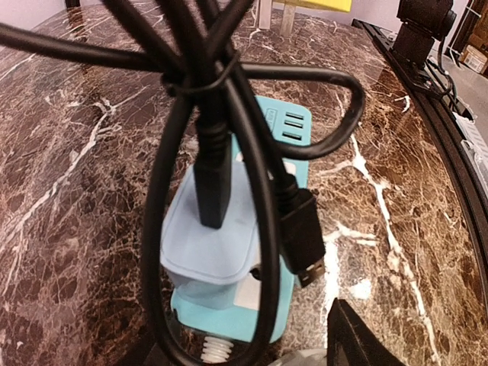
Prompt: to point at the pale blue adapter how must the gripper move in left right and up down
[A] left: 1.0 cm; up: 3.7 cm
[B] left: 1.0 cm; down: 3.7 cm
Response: [A]

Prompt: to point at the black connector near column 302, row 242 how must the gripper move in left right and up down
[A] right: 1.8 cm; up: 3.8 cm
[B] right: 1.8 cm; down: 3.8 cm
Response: [A]

